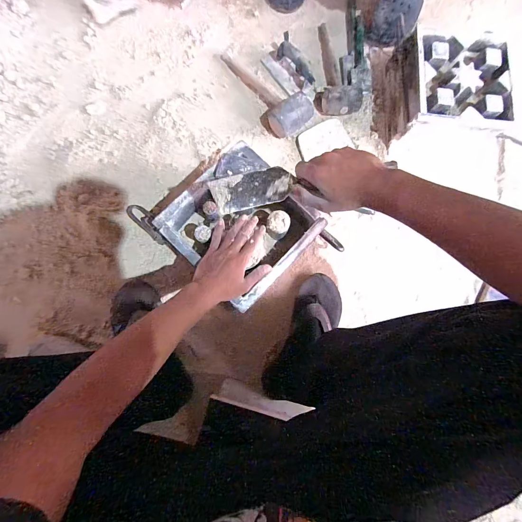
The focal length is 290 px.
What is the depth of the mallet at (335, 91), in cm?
70.9
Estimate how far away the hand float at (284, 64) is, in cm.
71.7
